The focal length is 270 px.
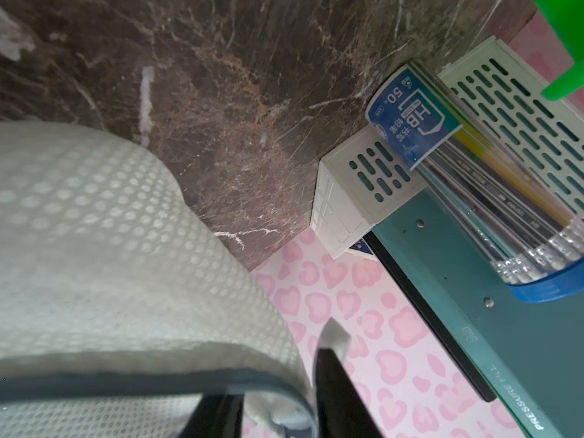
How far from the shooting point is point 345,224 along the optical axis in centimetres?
35.5

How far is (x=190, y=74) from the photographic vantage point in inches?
4.39

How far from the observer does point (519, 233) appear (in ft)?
0.677

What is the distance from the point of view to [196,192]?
0.619 feet

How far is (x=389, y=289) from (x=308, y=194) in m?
0.389

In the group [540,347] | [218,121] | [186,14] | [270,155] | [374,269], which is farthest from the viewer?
[374,269]

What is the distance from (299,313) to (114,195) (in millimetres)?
643

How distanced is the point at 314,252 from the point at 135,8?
639 millimetres

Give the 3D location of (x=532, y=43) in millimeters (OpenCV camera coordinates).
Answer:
(369, -252, 418)

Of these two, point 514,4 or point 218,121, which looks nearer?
point 218,121

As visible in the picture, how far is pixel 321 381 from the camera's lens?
8.1 centimetres

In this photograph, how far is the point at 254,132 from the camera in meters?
0.176

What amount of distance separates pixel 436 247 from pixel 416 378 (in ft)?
1.609

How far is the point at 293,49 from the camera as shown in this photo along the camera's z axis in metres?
0.137

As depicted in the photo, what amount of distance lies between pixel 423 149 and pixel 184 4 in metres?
0.205

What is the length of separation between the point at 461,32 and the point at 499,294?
23.6 cm

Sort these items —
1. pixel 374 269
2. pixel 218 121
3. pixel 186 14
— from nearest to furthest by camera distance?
pixel 186 14
pixel 218 121
pixel 374 269

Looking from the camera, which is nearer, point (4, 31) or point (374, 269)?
point (4, 31)

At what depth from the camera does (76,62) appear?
0.268 feet

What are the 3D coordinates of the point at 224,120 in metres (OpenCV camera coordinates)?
(-0.038, -0.052, 0.147)

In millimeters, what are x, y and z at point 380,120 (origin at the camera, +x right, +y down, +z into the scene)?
(81, -86, 249)

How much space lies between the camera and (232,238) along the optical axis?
0.330 metres
